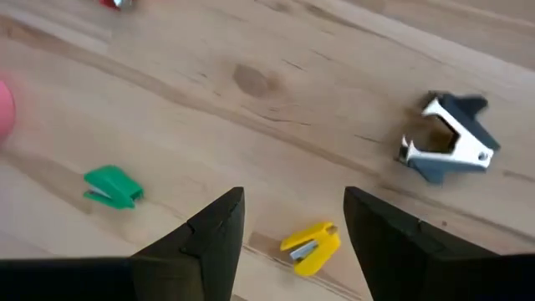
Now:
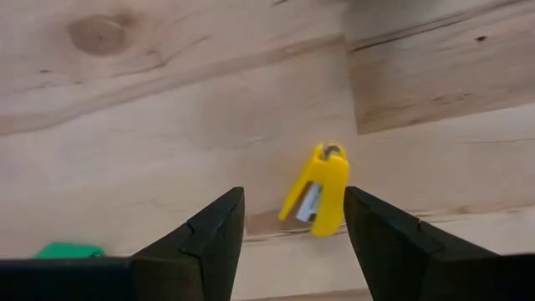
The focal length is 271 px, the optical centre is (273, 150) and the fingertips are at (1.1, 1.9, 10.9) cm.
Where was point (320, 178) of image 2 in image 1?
[319, 241]
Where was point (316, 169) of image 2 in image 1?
[320, 234]
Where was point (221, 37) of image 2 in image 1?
[315, 130]
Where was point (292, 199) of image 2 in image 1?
[295, 242]
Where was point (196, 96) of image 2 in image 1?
[279, 149]
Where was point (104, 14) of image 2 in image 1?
[262, 74]
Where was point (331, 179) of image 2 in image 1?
[325, 245]
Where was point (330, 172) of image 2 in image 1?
[327, 241]
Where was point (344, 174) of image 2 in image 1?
[334, 247]
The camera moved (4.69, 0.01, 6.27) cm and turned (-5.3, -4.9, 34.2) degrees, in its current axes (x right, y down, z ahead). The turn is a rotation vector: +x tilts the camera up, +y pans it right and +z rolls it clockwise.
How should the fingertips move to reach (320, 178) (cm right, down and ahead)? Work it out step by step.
Same point in image 1: (319, 241)
Lens distortion: small
Corrected for the turn = (319, 241) rotated by (5.3, 4.9, -34.2) degrees = (377, 169)
Parallax in x = 377 − 320 = 57 px
Pixels from centre = 377 − 273 = 104 px
Depth = (focal length × move right − pixels from centre × move ahead) ÷ parallax = (271 × 4.69 − 104 × 6.27) ÷ 57 = (1270.99 − 652.08) ÷ 57 = 618.91 ÷ 57 = 10.9 cm
Right of the camera = (x − centre x) × depth ÷ focal length = (320 − 273) × 10.9 ÷ 271 = 1.9 cm
Down from the camera = (y − centre y) × depth ÷ focal length = (178 − 150) × 10.9 ÷ 271 = 1.1 cm
Offset = (right, down, depth) − fingertips = (1.9, 1.1, 10.9) − (1.1, 1.9, 10.9) = (0.8, -0.8, 0.0) cm
Is that point where the fingertips would close? yes
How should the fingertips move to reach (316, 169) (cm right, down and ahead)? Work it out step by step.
Same point in image 1: (320, 234)
Lens distortion: small
Corrected for the turn = (320, 234) rotated by (5.3, 4.9, -34.2) degrees = (374, 163)
Parallax in x = 374 − 316 = 58 px
Pixels from centre = 374 − 273 = 101 px
Depth = (focal length × move right − pixels from centre × move ahead) ÷ parallax = (271 × 4.69 − 101 × 6.27) ÷ 58 = (1270.99 − 633.27) ÷ 58 = 637.72 ÷ 58 = 11.0 cm
Right of the camera = (x − centre x) × depth ÷ focal length = (316 − 273) × 11.0 ÷ 271 = 1.7 cm
Down from the camera = (y − centre y) × depth ÷ focal length = (169 − 150) × 11.0 ÷ 271 = 0.8 cm
Offset = (right, down, depth) − fingertips = (1.7, 0.8, 11.0) − (1.1, 1.9, 10.9) = (0.6, -1.1, 0.1) cm
Is that point where the fingertips would close? yes
